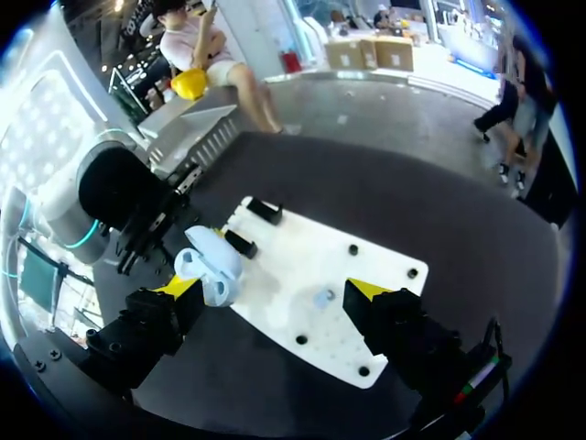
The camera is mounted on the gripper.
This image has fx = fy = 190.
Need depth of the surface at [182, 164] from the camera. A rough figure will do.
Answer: ~37 cm
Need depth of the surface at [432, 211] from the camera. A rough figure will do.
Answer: ~21 cm
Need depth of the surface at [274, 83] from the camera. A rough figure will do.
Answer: ~278 cm
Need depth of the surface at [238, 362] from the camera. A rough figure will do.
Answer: ~19 cm
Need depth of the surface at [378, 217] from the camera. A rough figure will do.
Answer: ~24 cm
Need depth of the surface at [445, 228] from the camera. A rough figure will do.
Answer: ~19 cm
